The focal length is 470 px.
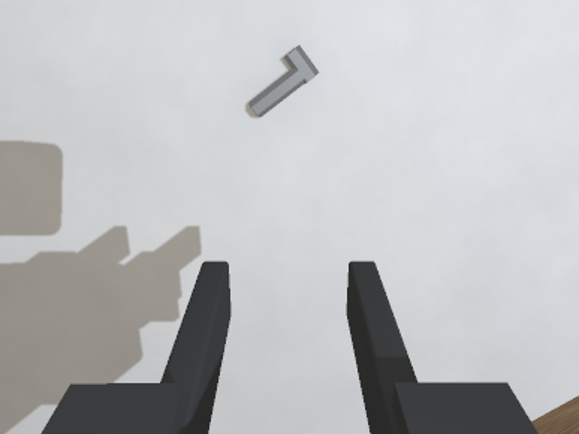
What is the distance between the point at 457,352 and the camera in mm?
304

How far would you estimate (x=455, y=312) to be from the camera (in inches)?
11.49

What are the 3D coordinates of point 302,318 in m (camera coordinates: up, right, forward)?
(-0.062, 0.008, 0.293)

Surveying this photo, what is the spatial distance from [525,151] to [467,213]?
0.146 ft

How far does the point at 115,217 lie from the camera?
0.266 metres

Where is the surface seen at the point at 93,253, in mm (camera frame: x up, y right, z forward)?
(-21, -114, 275)

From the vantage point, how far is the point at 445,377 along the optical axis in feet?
1.022

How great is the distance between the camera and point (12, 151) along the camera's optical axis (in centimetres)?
25.1

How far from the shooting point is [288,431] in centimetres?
32.9

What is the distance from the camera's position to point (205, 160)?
254 mm

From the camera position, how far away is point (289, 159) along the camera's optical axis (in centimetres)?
25.4
